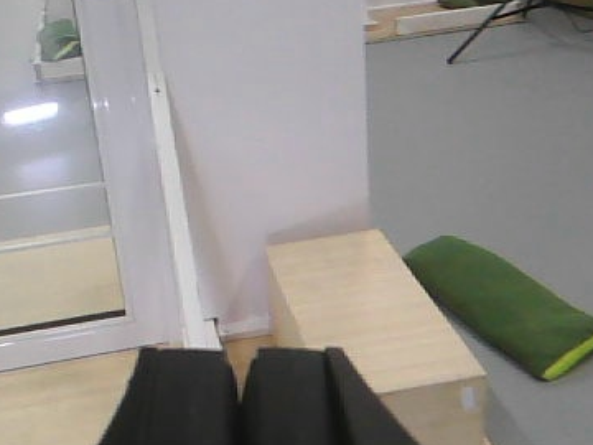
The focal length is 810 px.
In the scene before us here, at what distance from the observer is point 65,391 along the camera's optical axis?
5.146 feet

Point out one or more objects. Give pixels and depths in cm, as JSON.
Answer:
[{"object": "white wall panel", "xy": [244, 68], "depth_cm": 149.5}]

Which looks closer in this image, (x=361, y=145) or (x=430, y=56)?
(x=361, y=145)

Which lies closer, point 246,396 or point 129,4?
point 246,396

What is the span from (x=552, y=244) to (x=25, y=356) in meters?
1.254

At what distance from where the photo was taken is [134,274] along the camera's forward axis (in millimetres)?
1612

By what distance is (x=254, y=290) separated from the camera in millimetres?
1693

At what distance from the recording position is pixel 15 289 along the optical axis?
1.595m

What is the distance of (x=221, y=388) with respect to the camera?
0.344ft

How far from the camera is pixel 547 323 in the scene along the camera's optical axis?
64.58 inches

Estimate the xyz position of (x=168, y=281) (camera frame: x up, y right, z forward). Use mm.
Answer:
(-118, -258, 1637)

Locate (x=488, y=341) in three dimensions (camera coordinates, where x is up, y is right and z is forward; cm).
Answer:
(-23.9, 38.3, 168.8)

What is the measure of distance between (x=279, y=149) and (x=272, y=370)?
1.473 meters

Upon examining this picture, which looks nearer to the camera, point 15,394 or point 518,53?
point 15,394

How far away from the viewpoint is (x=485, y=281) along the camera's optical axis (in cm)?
177.5

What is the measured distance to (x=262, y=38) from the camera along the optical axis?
4.864 feet

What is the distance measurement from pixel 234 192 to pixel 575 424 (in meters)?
0.733

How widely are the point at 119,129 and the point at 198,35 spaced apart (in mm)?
226
